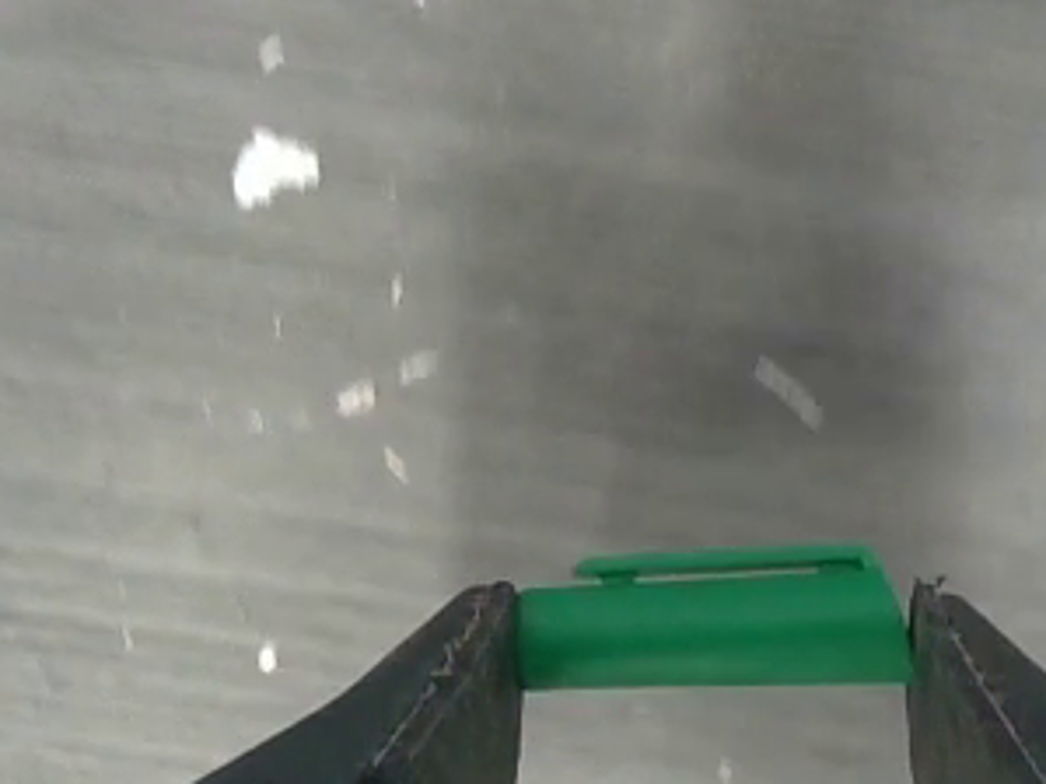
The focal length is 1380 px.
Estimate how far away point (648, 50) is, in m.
0.150
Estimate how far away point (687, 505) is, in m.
0.166
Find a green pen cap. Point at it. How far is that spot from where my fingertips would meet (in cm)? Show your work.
Where the fingertips would meet: at (706, 614), depth ≈ 14.9 cm
Green pen cap: at (701, 631), depth ≈ 13.1 cm
Ahead = object depth - fingertip depth = 13.1 - 14.9 = -1.8 cm
Right of the fingertips ≈ 0.0 cm
Down from the fingertips ≈ -0.1 cm
Distance = √(ahead² + right² + down²) = √((-1.8)² + 0.0² + (-0.1)²) = 1.8 cm
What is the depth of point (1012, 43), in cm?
14.7
